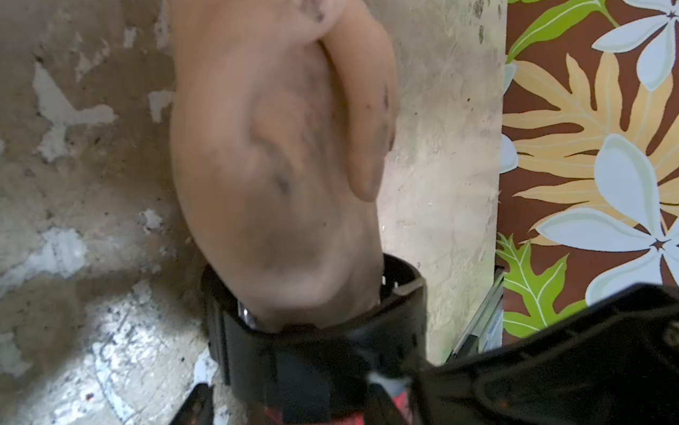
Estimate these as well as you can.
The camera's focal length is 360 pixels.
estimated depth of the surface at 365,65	93 millimetres
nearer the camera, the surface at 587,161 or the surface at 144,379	the surface at 144,379
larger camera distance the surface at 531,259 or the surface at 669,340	the surface at 531,259
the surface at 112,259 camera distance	102 millimetres
